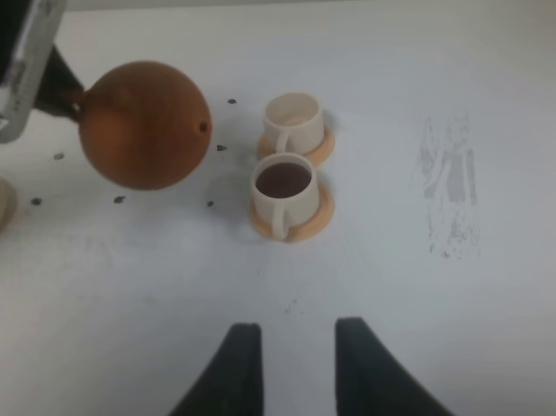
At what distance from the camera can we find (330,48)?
628mm

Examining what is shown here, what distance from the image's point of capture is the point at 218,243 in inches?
17.86

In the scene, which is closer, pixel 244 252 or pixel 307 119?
pixel 244 252

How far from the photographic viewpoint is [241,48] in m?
0.647

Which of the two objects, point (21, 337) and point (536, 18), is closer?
point (21, 337)

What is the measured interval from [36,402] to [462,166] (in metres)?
0.446

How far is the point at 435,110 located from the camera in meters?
0.534

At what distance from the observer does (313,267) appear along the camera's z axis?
1.402 ft

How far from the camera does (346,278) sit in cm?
41.8

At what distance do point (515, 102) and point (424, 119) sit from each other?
88 millimetres

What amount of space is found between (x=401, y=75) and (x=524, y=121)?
0.435ft

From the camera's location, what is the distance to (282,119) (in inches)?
19.80

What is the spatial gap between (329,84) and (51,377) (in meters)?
0.524

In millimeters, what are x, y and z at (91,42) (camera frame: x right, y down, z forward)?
(-237, -210, 693)

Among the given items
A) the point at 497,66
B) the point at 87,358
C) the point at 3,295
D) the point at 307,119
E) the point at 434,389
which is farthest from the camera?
the point at 497,66

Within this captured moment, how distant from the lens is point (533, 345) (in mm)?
100

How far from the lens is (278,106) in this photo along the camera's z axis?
19.58 inches

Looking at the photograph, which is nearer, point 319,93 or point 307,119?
point 307,119

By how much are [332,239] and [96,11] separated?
513mm

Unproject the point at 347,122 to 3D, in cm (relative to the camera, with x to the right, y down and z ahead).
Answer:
(6.9, -8.4, 53.7)

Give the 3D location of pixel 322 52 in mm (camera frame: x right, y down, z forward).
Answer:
(51, -178, 623)

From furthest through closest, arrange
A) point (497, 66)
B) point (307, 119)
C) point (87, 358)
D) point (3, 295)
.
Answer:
point (497, 66) > point (307, 119) > point (3, 295) > point (87, 358)

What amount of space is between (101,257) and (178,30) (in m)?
0.354
